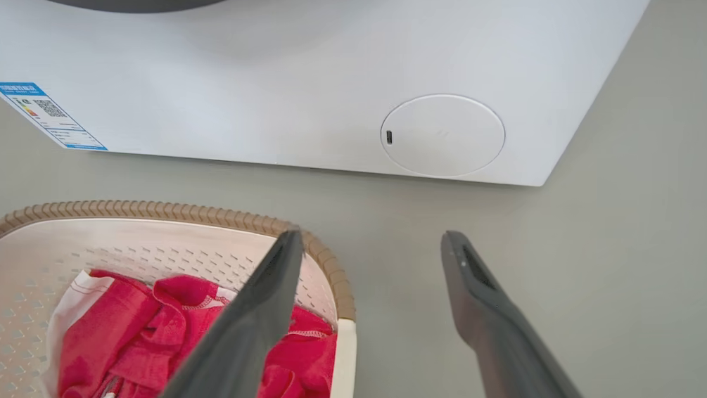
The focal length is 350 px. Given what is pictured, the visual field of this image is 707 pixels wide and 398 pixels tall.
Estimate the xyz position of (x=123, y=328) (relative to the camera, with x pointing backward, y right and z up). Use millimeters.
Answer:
(-268, -180, -101)

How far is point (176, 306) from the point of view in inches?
11.00

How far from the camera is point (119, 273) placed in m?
0.28

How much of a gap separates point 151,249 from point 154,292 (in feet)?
0.14

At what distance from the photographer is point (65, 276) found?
0.25 meters

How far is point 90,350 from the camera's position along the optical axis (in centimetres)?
26.0

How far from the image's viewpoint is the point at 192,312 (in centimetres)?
28.0

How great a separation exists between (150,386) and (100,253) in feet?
0.34

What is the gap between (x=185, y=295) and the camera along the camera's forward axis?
11.33 inches

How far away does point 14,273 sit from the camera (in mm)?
224

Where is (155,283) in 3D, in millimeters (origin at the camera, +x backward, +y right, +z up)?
(-285, -163, -69)

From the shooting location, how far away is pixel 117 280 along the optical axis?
0.28m

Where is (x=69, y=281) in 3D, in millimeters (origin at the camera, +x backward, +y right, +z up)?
(-251, -207, -60)

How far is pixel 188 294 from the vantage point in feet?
0.94
